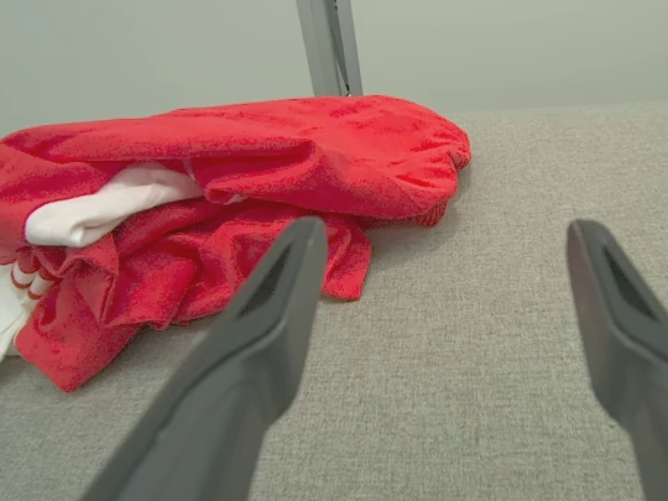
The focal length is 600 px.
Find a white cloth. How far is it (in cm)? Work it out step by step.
Position in the image: (71, 223)
Edges: (28, 242), (182, 173)
Span in pixels = √((182 - 28)² + (242 - 173)²) = 169 px
Real span ≈ 6.7 cm
Distance from the camera = focal length · real span / span in pixels = 600 · 6.7 / 169 = 23.8 cm
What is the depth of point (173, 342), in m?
0.28
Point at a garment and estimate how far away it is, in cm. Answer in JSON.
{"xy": [351, 161], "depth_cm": 27.9}
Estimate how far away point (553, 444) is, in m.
0.22
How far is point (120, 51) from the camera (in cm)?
75.3
